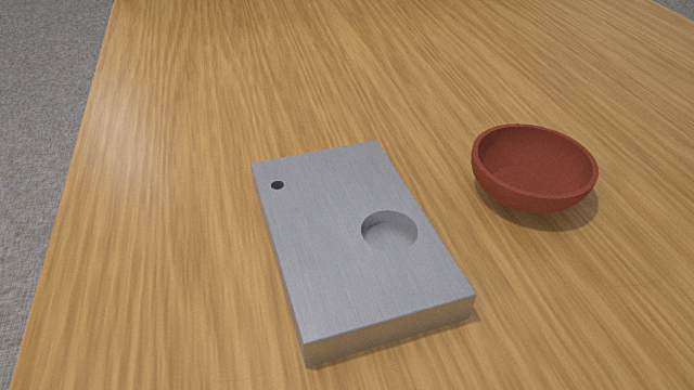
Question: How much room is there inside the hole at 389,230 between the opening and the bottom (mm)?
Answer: 10

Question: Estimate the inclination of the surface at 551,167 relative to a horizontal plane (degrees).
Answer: 41

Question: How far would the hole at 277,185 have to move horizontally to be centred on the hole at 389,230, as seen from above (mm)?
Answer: 83

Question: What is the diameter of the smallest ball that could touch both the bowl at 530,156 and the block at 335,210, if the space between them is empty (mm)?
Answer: 50

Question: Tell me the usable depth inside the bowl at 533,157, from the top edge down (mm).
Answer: 26

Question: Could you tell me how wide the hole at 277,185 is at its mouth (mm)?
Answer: 9

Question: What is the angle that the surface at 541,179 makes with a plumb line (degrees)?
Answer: 89

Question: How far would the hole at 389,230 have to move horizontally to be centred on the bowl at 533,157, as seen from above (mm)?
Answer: 122

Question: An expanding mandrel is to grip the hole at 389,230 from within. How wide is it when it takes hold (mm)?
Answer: 35

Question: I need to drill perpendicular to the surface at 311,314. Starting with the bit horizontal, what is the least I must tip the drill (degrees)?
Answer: 90

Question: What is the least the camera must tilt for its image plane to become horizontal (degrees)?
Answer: 48

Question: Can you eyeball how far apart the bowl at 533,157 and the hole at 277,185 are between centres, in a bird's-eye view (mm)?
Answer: 178

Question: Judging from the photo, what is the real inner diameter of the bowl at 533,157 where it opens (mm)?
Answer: 77

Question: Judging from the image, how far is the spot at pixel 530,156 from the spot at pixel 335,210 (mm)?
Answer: 167

